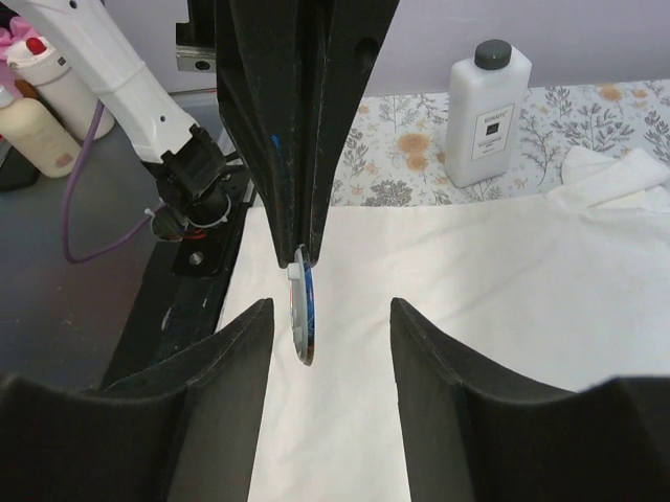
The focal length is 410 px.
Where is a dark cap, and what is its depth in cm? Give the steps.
Location: (494, 52)
Edge pixels: (475, 54), (510, 54)
Span in pixels = 510 - 475 = 35 px
True span ≈ 3.4 cm
Distance = focal length · true span / span in pixels = 410 · 3.4 / 35 = 39.8 cm
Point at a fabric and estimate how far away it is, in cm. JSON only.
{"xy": [550, 282], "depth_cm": 45.5}
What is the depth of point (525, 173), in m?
0.549
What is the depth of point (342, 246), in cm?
53.0
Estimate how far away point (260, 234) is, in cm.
56.5
